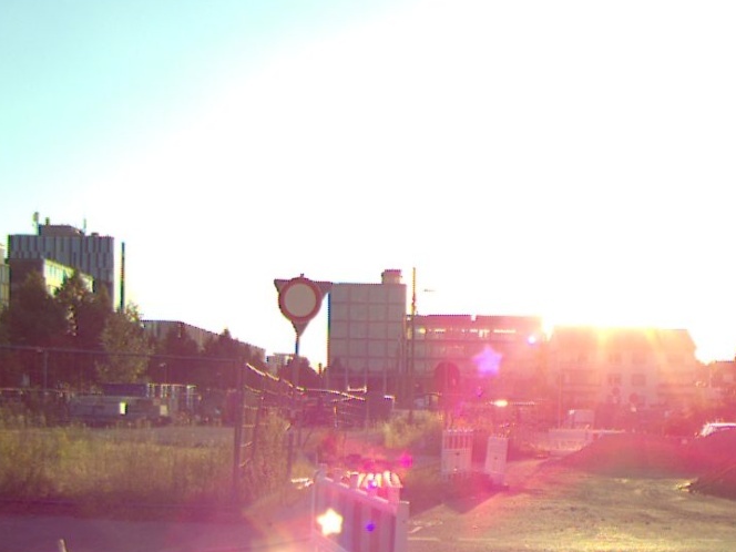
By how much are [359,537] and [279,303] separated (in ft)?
33.2

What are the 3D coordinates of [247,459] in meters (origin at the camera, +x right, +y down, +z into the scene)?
(-1.69, 2.52, 15.46)

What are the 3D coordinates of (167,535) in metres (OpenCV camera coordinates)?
(-2.13, 2.68, 11.58)

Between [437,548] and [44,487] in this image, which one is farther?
[44,487]

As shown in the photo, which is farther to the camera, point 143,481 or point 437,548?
point 143,481

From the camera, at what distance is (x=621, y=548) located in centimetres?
1163

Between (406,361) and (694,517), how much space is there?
47.0 metres

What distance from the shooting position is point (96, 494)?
43.1ft

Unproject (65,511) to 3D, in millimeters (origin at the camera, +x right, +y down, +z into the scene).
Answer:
(-3453, 2607, 12534)

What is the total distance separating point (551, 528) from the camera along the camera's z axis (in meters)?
13.4

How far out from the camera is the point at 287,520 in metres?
13.9

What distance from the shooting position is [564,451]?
34466mm

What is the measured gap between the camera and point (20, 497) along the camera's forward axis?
1304cm

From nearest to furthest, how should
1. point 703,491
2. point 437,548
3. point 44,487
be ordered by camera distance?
1. point 437,548
2. point 44,487
3. point 703,491

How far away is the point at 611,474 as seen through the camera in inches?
993

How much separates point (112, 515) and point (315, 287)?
4.02m

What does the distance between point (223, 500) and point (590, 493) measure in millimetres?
8839

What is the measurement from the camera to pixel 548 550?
37.1ft

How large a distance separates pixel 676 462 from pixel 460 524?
18863mm

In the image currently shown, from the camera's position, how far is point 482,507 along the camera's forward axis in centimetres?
1626

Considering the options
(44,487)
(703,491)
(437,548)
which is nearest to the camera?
(437,548)

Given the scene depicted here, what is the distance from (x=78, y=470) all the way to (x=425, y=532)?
16.0ft
